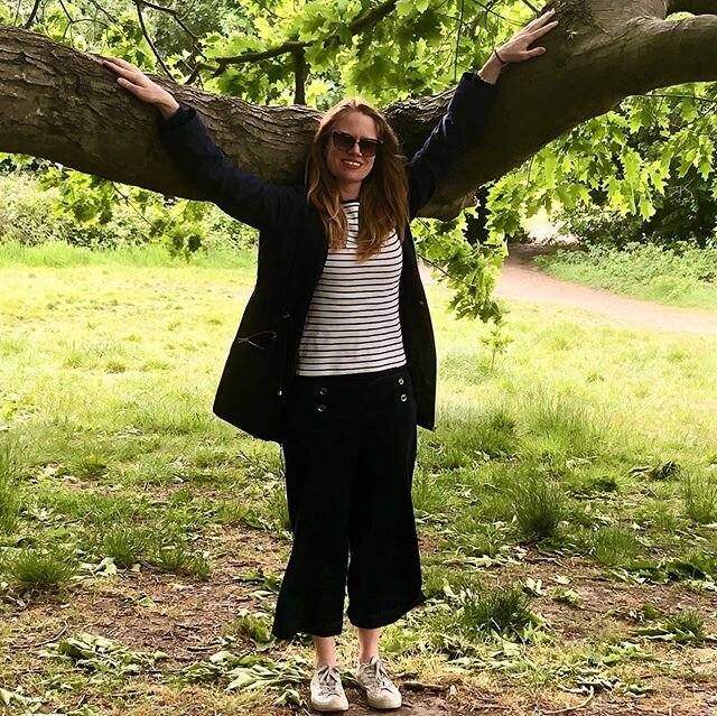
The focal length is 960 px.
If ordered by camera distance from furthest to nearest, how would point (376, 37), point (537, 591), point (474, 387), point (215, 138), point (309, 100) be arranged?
point (474, 387), point (309, 100), point (376, 37), point (537, 591), point (215, 138)

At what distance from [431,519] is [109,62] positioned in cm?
357

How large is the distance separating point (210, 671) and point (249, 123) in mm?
2061

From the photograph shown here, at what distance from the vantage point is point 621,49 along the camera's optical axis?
3455 millimetres

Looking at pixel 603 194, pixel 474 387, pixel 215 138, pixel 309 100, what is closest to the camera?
pixel 215 138

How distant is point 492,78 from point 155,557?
287 centimetres

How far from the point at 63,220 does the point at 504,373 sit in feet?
36.3

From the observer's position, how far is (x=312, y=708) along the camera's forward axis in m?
3.31

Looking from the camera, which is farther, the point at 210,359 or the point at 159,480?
the point at 210,359

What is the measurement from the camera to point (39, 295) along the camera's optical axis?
557 inches

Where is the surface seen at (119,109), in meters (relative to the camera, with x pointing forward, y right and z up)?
(3.15, -0.79, 0.82)

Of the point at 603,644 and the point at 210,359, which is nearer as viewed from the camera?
the point at 603,644

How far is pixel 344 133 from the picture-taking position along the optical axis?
3.20m

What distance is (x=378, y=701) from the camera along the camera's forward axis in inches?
132

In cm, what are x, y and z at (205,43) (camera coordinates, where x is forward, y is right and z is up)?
(659, -105, 217)

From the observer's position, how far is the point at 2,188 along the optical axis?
19312mm

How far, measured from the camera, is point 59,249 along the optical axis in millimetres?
17766

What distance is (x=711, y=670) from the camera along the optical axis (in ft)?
12.3

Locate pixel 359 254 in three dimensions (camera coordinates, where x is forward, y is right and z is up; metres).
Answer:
(3.15, 0.00, 0.34)

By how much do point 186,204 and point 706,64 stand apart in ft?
13.9

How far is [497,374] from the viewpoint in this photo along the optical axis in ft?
35.6

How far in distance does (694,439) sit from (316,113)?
5708 millimetres
